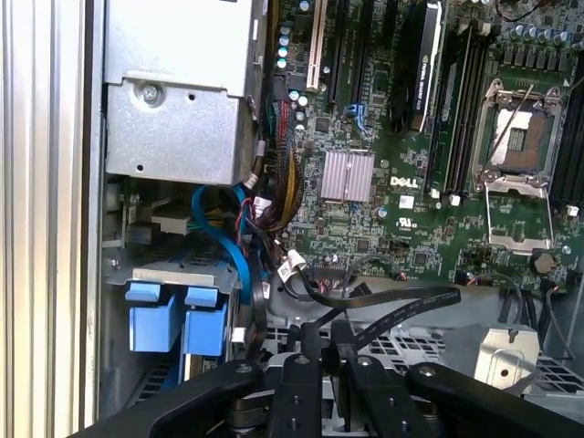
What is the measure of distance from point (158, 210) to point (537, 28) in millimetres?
352

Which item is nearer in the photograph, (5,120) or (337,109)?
(5,120)

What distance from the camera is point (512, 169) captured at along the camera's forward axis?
332mm

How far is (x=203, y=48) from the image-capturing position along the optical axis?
0.168 meters

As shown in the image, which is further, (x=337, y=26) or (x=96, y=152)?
(x=337, y=26)

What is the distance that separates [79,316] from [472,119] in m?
0.332

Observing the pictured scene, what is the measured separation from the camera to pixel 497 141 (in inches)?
11.95

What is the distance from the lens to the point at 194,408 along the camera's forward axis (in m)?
0.095

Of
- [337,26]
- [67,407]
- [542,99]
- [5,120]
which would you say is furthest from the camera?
[542,99]

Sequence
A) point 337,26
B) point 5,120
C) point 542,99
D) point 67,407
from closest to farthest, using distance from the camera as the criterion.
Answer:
point 5,120, point 67,407, point 337,26, point 542,99

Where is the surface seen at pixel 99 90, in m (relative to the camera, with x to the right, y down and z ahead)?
(-0.090, -0.062, 0.166)

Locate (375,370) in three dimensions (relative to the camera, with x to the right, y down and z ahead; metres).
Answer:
(0.026, 0.046, 0.111)

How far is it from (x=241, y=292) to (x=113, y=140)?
0.122m

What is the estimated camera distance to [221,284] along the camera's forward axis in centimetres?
20.6

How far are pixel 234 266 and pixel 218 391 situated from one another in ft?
0.473

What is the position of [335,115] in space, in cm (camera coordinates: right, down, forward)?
(3.8, -9.5, 31.8)

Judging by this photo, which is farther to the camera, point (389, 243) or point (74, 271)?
point (389, 243)

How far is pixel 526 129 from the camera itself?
1.075ft

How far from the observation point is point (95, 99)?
0.166 meters

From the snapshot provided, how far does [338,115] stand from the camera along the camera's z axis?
1.042ft

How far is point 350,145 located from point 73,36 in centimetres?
22.1

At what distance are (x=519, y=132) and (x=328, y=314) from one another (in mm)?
244

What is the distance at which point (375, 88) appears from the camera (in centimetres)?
31.6
